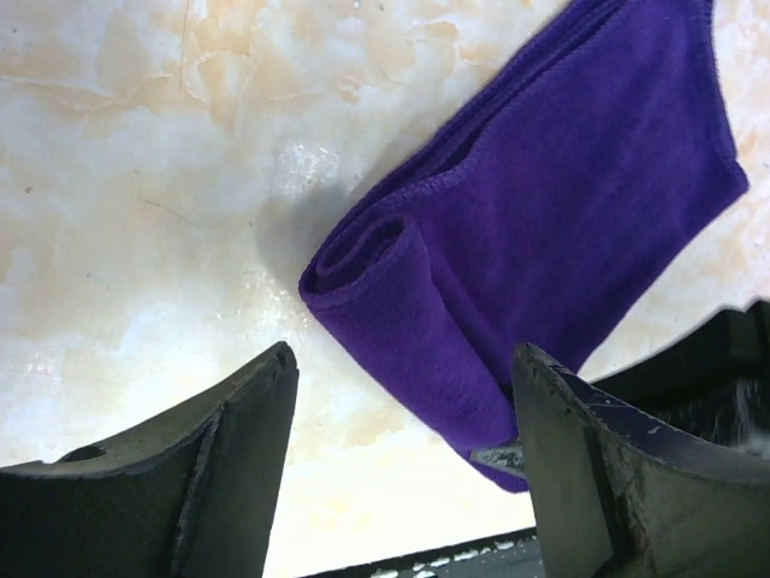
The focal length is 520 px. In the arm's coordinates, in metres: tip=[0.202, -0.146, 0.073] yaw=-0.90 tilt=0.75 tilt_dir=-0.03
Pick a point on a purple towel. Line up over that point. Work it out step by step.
Purple towel: at (502, 247)
Where the gripper would land: (350, 317)
Error right in the image: about 0.085 m
Error up in the image: about 0.009 m
Image right, in the arm's axes = (cos(yaw), sin(yaw)) = (cos(-0.90), sin(-0.90)) = (0.622, -0.783)
Image up, in the arm's axes = (-sin(yaw), cos(yaw)) = (0.783, 0.622)
Move = error right * image right + error up * image up = 0.085 * (0.622, -0.783) + 0.009 * (0.783, 0.622) = (0.060, -0.061) m
New position = tip + move = (0.202, -0.146) + (0.060, -0.061) = (0.262, -0.207) m
Distance to move = sqrt(0.060^2 + (-0.061)^2) = 0.086 m
Lined up before the move (within 0.02 m)? 0.086 >= 0.02, so no
